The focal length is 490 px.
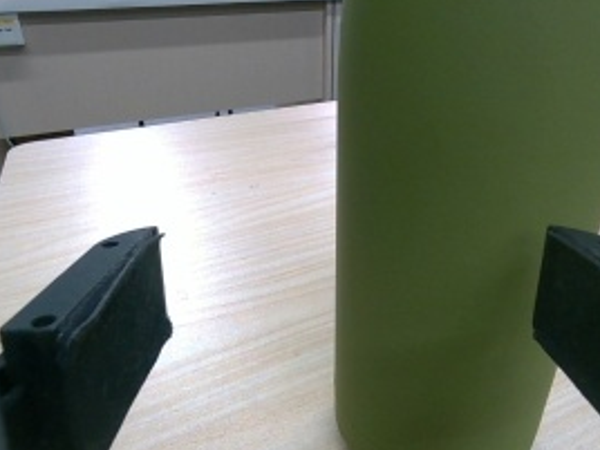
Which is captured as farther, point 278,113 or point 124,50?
point 124,50

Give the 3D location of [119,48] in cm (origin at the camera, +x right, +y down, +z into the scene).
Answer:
(-55.8, -54.9, 150.5)

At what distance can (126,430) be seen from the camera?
0.189 meters

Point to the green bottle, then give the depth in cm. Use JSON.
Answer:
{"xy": [475, 207], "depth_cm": 10.5}

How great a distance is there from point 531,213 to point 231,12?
1648 millimetres

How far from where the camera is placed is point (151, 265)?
3.47 inches

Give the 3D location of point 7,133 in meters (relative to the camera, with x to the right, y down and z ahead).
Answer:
(-0.903, -0.284, 1.511)

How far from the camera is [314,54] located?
5.767ft

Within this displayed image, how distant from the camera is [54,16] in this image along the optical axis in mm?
1402

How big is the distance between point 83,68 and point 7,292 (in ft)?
4.665

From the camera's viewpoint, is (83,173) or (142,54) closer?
(83,173)

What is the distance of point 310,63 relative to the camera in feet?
5.805

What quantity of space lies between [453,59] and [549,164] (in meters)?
0.030

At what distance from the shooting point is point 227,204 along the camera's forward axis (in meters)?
0.360

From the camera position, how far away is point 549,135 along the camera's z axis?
96 mm

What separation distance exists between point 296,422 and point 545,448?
0.305ft

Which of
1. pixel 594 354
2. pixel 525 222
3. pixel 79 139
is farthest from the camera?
pixel 79 139

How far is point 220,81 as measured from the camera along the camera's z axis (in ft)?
5.495
